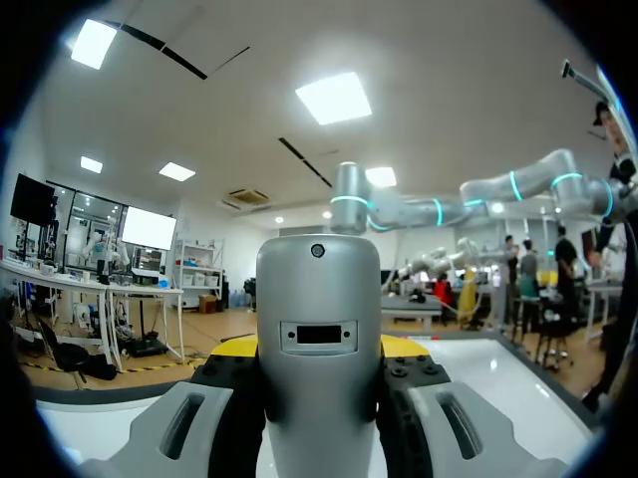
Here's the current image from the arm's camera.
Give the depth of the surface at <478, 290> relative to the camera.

3.12 m

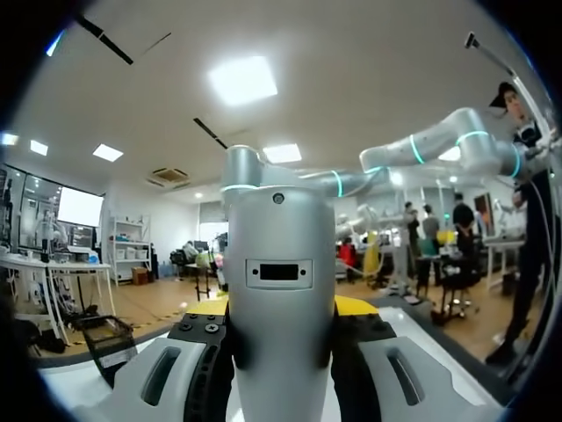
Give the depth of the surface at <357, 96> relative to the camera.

1.84 m

